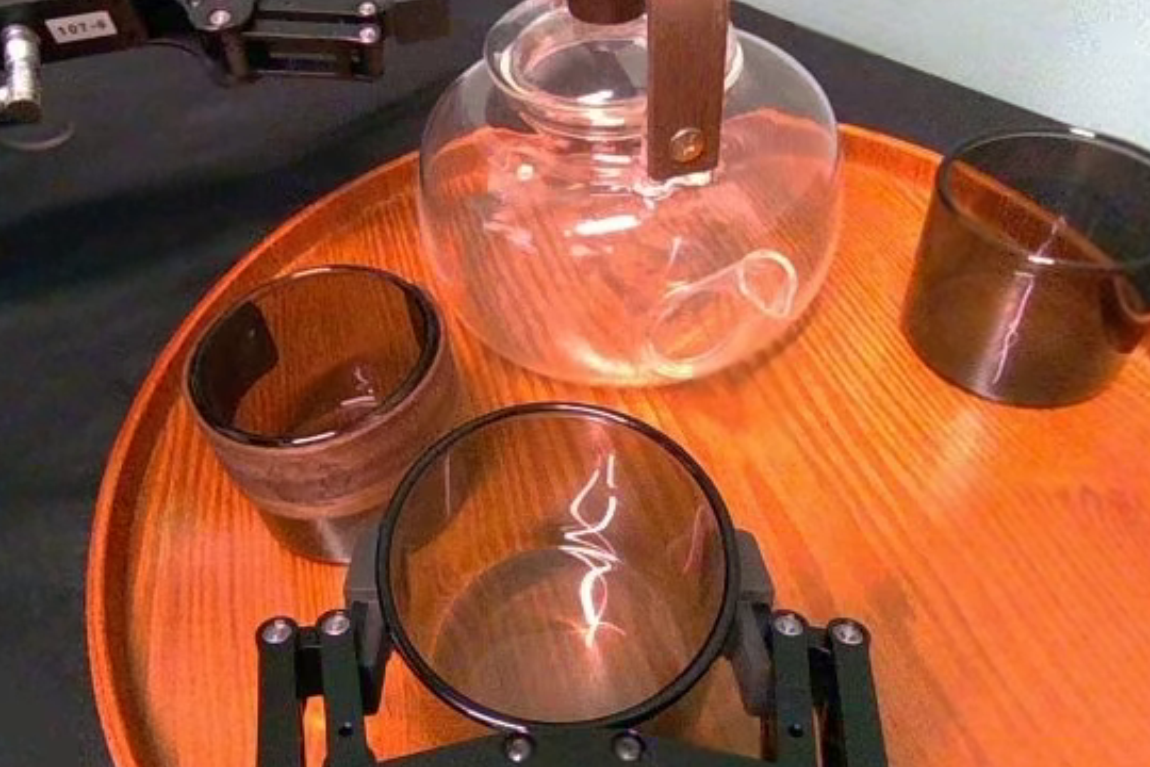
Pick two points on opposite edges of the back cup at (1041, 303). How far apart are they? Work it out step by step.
Actual size: about 8.5 cm
Opposite edges: (1015, 405), (1086, 131)
Size in pixels = sqrt((1086 - 1015)^2 + (405 - 131)^2) = 283 px
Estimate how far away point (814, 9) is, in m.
0.45
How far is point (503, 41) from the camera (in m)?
0.26
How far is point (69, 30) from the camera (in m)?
0.25
